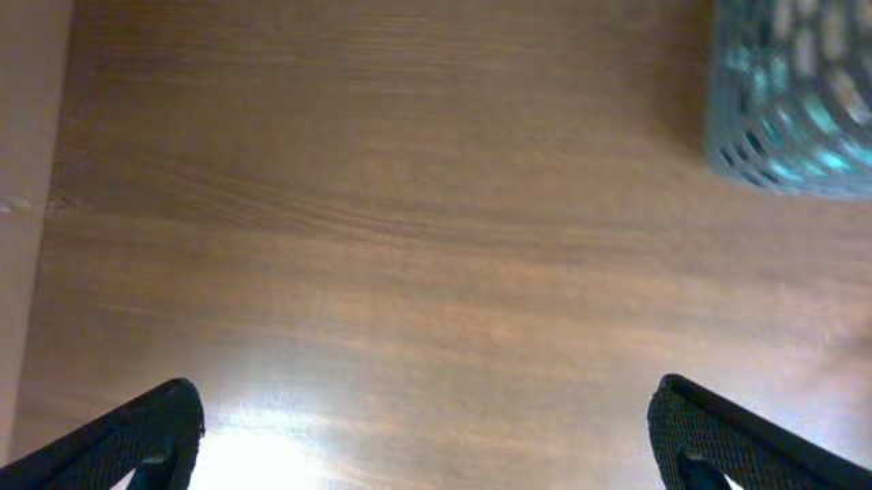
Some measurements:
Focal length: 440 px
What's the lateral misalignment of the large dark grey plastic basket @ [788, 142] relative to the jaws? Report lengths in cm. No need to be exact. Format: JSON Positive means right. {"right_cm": 21}
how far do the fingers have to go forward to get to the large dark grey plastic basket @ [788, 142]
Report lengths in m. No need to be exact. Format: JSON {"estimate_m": 0.19}
